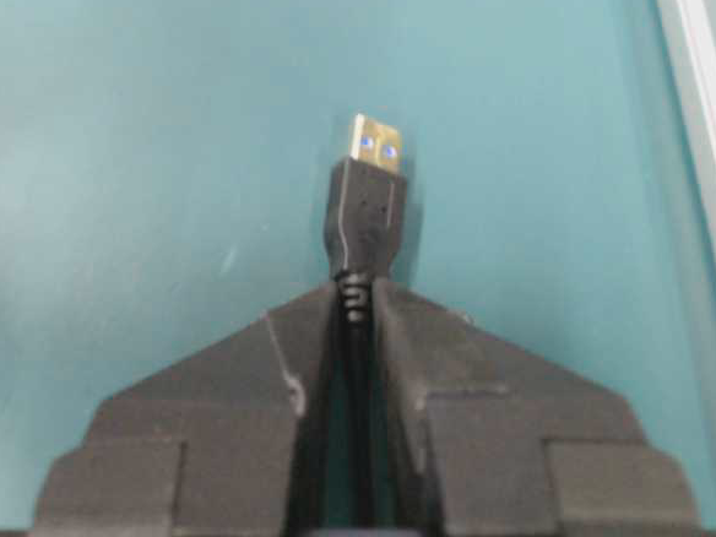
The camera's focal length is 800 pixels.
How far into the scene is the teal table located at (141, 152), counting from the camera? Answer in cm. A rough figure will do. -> I'd estimate 17 centimetres.
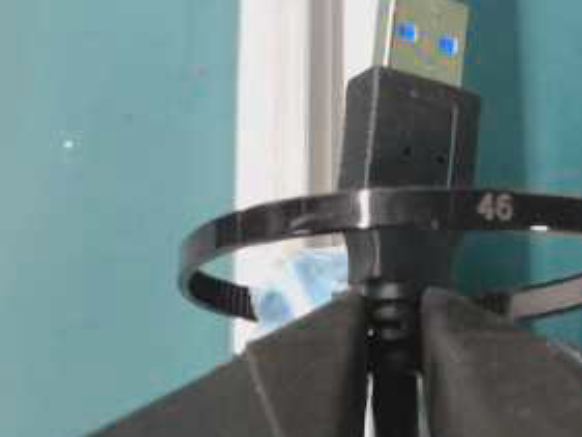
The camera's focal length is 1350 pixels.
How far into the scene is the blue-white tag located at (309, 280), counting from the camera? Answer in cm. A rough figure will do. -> I'd estimate 19 centimetres.
